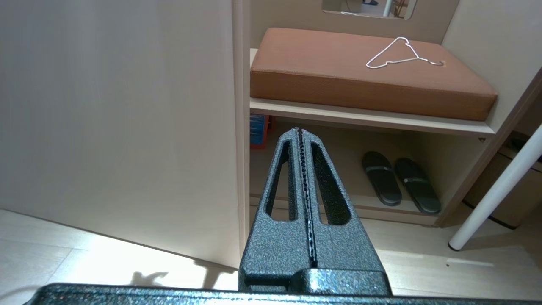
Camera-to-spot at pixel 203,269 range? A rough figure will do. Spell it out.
eighty-three centimetres
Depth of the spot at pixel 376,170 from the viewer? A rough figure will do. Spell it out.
one hundred seven centimetres
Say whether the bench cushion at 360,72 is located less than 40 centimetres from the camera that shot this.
no
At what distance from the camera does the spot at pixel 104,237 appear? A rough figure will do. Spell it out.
eighty-eight centimetres
